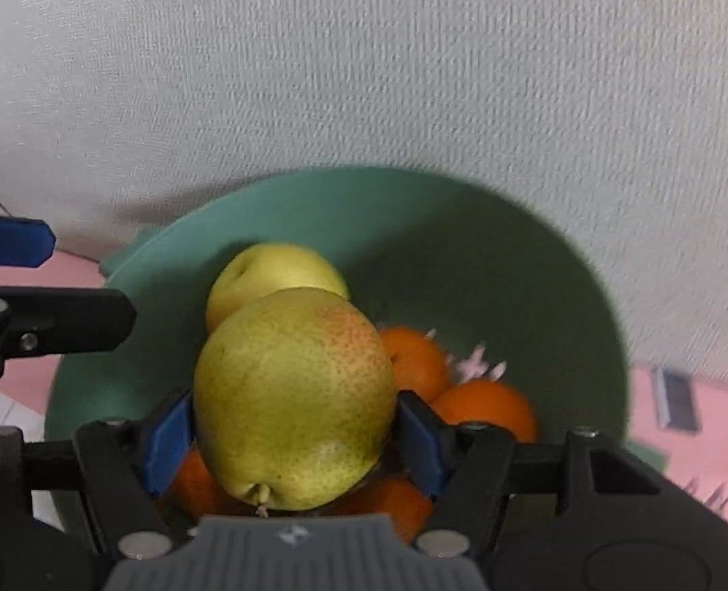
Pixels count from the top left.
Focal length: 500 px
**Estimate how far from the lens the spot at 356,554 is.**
approx. 2.1 inches

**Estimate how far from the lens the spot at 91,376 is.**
approx. 7.2 inches

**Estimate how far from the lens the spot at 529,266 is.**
approx. 6.8 inches

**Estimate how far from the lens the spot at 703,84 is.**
approx. 5.7 inches

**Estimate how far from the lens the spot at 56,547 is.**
approx. 1.9 inches

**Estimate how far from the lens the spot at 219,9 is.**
approx. 7.5 inches

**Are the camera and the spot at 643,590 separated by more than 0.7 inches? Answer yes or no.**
yes

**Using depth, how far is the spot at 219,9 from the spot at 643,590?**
approx. 9.3 inches

